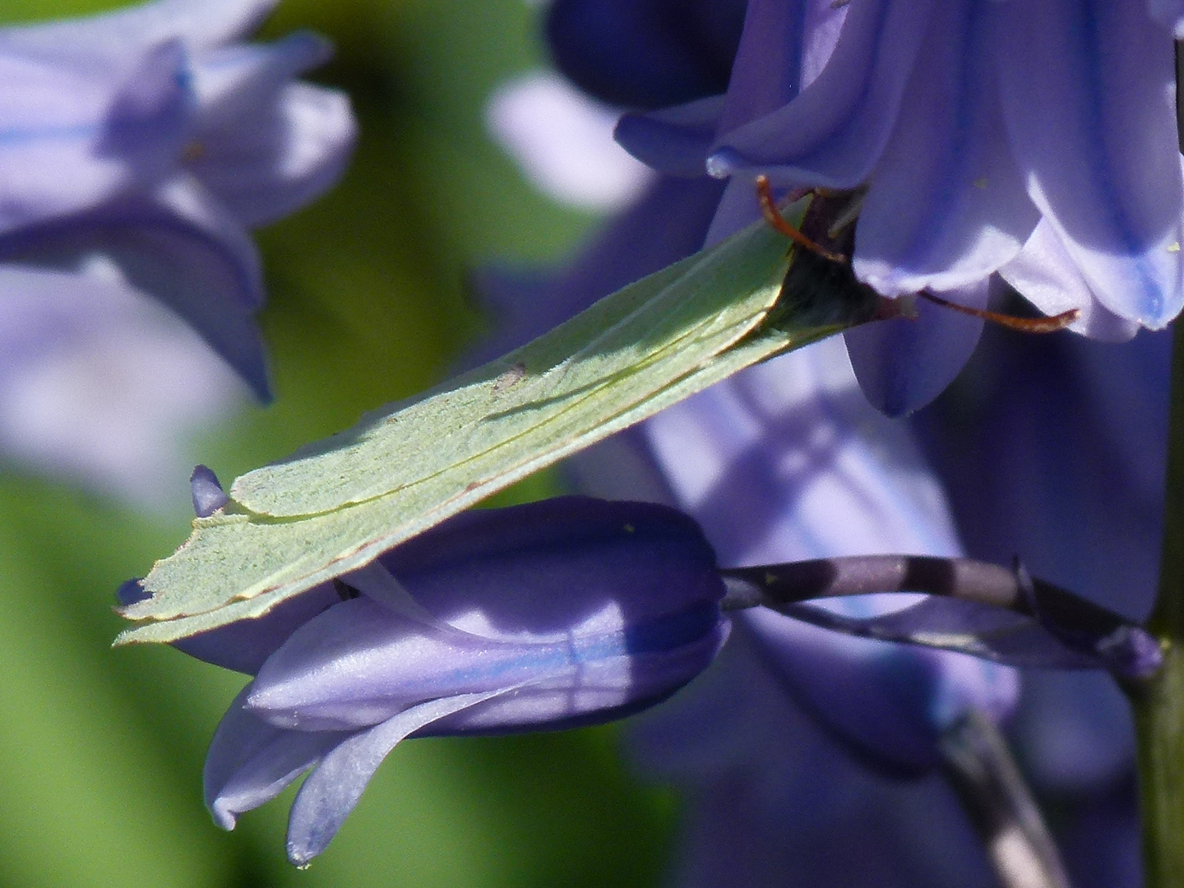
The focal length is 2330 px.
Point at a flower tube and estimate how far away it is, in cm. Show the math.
Location: (459, 649)
Endpoints: (212, 744), (714, 559)
Size in pixels = sqrt((714 - 212)^2 + (744 - 559)^2) = 535 px
Physical size: about 1.8 cm
Distance from the camera = focal length * physical size / size in pixels = 2330 * 1.8 / 535 = 7.8 cm
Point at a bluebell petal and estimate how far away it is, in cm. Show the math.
Location: (460, 661)
Endpoints: (257, 678), (712, 657)
Size in pixels = sqrt((712 - 257)^2 + (678 - 657)^2) = 455 px
Physical size: about 1.5 cm
Distance from the camera = focal length * physical size / size in pixels = 2330 * 1.5 / 455 = 7.7 cm
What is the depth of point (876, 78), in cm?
7.9
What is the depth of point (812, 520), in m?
0.104
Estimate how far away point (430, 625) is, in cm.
7.8
